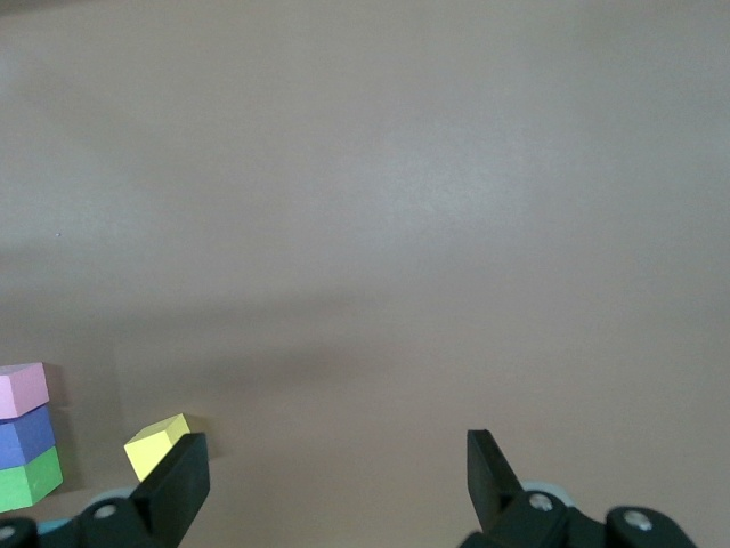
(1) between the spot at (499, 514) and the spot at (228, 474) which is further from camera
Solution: spot at (228, 474)
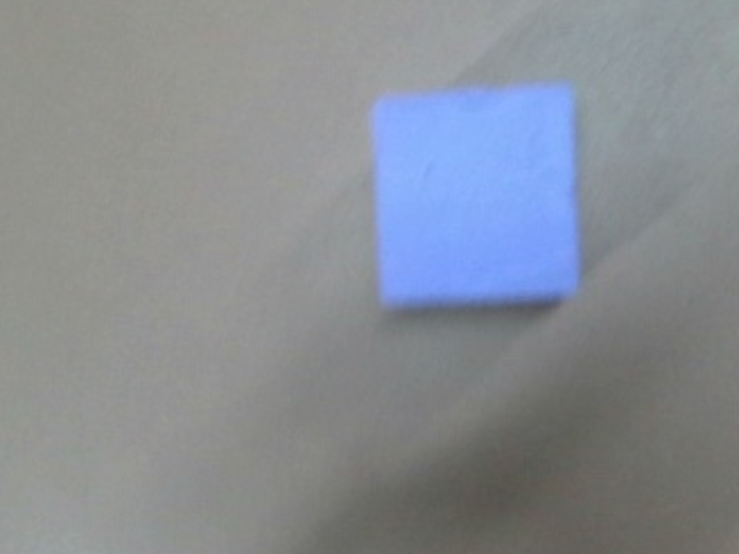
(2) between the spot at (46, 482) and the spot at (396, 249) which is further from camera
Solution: spot at (46, 482)
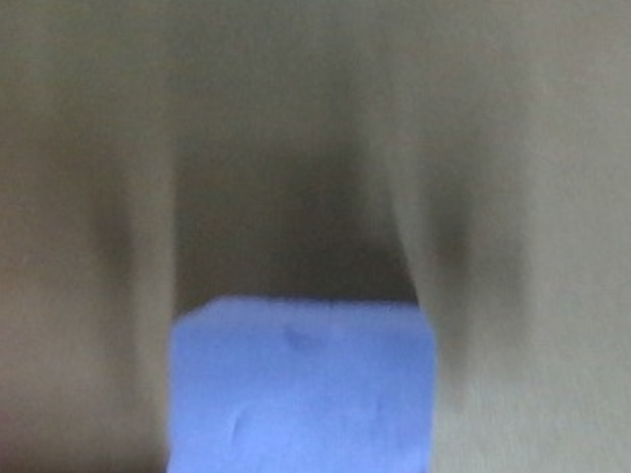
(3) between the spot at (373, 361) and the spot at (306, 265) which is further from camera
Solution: spot at (306, 265)
